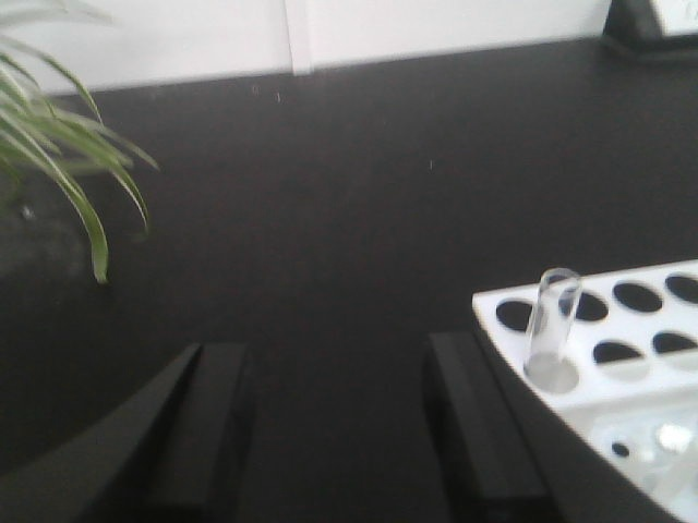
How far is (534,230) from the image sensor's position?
457 mm

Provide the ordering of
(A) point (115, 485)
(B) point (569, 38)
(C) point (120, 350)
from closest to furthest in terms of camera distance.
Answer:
(A) point (115, 485) → (C) point (120, 350) → (B) point (569, 38)

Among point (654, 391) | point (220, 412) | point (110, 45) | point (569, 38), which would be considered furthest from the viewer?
point (569, 38)

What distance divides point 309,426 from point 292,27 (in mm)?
535

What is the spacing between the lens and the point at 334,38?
721mm

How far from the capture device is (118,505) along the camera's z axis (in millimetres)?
67

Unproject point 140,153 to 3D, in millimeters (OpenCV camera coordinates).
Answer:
(-213, -92, 586)

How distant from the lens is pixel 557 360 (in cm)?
23.2

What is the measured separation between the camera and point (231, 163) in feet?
1.835

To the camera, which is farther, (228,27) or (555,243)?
(228,27)

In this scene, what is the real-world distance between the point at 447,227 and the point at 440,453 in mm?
375

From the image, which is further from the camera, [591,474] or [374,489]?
[374,489]

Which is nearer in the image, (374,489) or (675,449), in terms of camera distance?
(675,449)

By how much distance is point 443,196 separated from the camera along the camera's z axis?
500 mm

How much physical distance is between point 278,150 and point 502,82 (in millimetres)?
300

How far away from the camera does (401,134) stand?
0.587 m

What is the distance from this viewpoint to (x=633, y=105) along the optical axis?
610 millimetres

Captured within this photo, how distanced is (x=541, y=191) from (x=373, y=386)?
0.263 m

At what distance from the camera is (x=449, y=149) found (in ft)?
1.834

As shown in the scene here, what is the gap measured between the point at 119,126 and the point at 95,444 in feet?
2.027

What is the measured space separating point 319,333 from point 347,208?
5.83 inches

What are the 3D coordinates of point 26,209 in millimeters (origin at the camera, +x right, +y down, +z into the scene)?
(-295, -27, 517)

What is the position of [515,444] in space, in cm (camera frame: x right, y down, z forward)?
(2.7, 3.1, 8.1)
